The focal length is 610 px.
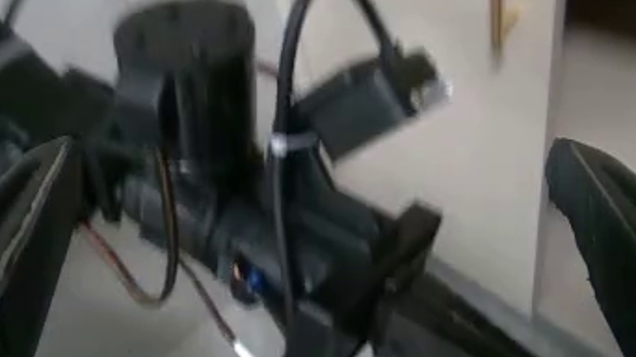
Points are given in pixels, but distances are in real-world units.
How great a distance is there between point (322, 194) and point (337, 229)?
16 mm

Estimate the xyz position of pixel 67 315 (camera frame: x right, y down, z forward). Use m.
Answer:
(-0.386, 0.212, 0.916)

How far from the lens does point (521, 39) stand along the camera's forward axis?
0.58m

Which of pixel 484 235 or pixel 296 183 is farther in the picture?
pixel 484 235

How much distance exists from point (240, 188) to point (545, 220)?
58.8cm

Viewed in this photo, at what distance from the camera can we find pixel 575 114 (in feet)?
2.23

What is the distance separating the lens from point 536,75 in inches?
23.67

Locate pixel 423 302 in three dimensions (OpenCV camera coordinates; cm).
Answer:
(4.4, 5.2, 25.9)

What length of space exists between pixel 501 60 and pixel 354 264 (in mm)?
436

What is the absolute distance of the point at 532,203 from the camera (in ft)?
2.42

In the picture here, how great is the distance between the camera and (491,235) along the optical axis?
0.85 metres

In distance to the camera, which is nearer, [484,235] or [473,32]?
[473,32]

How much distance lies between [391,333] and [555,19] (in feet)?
1.29

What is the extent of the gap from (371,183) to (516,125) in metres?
0.37

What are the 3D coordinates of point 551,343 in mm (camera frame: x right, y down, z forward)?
(342, 242, 920)

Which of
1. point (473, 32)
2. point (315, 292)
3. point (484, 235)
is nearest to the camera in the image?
point (315, 292)

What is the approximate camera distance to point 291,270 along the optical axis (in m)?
0.25

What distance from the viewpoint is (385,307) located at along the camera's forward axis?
256 mm

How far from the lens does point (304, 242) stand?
0.25 meters

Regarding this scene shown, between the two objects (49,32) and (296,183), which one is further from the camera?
(49,32)

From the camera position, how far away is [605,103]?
0.68 m

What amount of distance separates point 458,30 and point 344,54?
212 millimetres

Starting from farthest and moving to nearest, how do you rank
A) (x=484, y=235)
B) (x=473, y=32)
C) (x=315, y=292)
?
1. (x=484, y=235)
2. (x=473, y=32)
3. (x=315, y=292)
